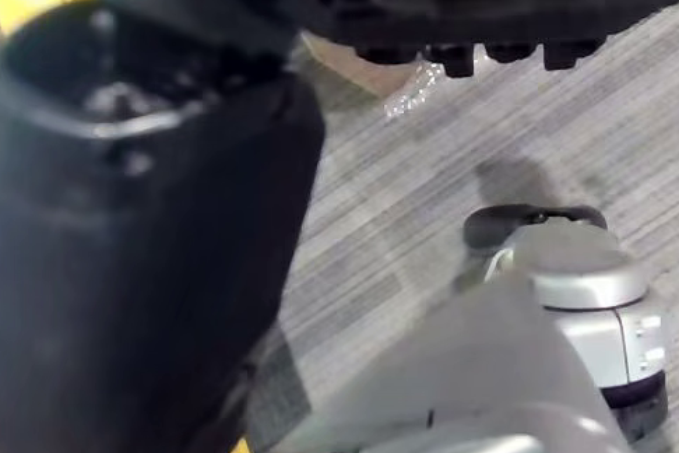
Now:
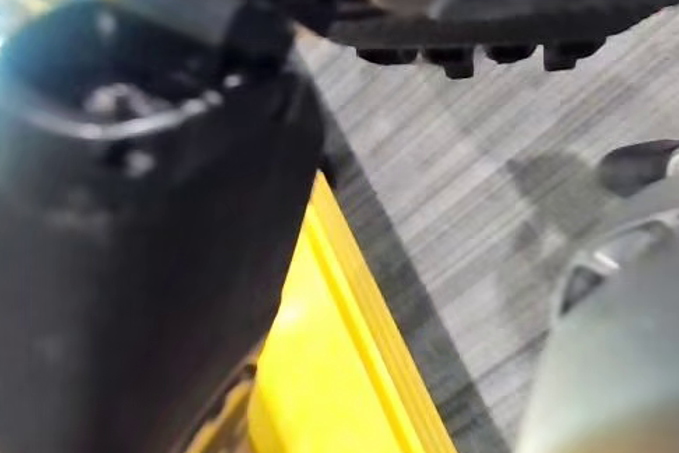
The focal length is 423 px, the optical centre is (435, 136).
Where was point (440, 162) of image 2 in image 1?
[325, 204]
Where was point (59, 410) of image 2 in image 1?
on the gripper
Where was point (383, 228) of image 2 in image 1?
hidden
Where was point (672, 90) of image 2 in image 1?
[539, 157]
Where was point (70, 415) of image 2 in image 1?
on the gripper
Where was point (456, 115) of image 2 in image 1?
[344, 158]
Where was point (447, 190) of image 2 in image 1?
[328, 233]
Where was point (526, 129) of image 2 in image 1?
[408, 179]
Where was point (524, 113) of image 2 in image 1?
[408, 164]
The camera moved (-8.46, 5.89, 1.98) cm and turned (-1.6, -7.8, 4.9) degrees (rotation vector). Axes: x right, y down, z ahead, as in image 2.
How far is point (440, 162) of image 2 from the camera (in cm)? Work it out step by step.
In image 1: (325, 204)
Lens distortion: small
With the camera's turn undone = (325, 204) rotated by (1.6, 7.8, -4.9) degrees = (390, 197)
Disparity in x = 390 - 440 = -50 px
Pixels from centre = 390 - 435 = -45 px
Depth = (focal length * move right - pixels from centre * move ahead) / disparity = (423 * (-8.46) - (-45) * 1.98) / (-50) = (-3578.58 - (-89.1)) / (-50) = -3489.48 / (-50) = 69.8 cm
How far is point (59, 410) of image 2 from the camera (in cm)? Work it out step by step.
In image 1: it moves with the camera, so can't triangulate
Depth by eye: about 4.1 cm
